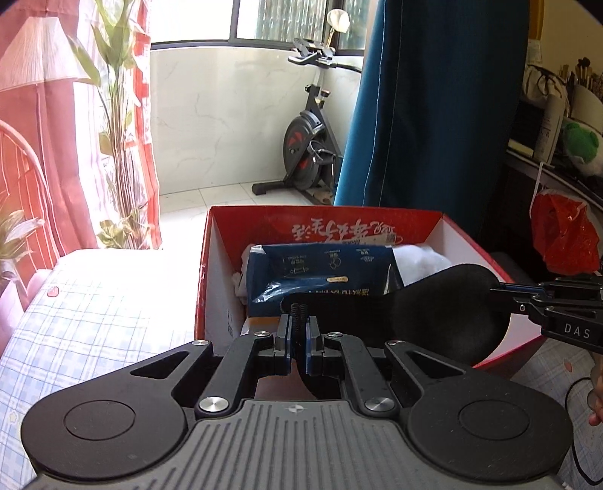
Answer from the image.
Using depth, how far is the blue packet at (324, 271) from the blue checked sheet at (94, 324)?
29.6 cm or so.

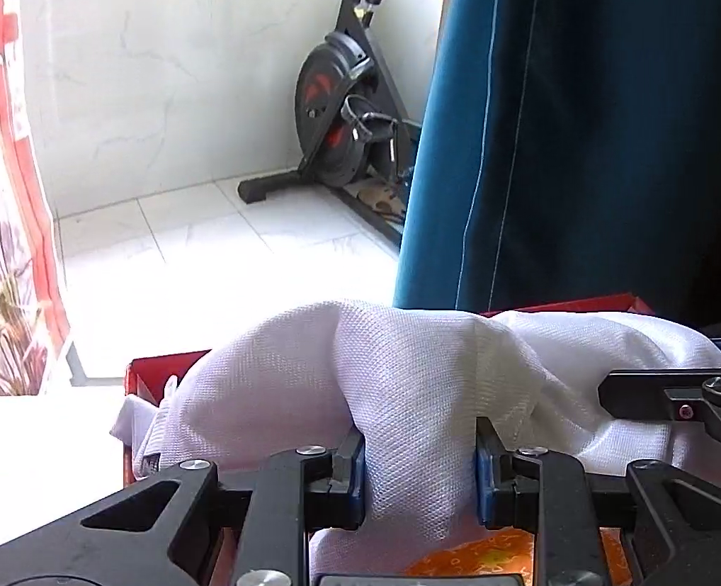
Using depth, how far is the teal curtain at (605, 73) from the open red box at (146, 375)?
35.3 cm or so.

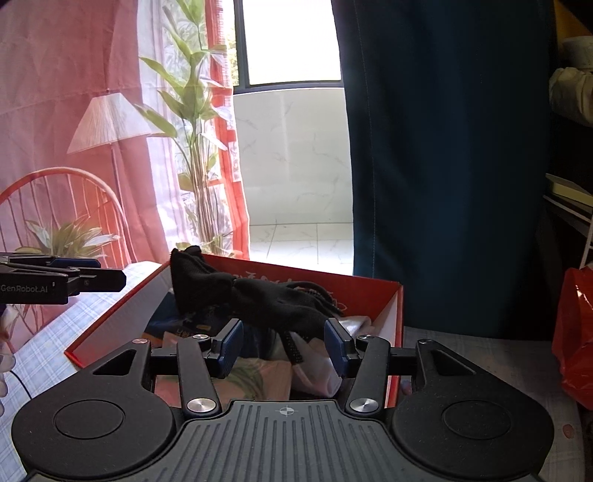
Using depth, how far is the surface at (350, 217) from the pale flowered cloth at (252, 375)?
189.6 cm or so.

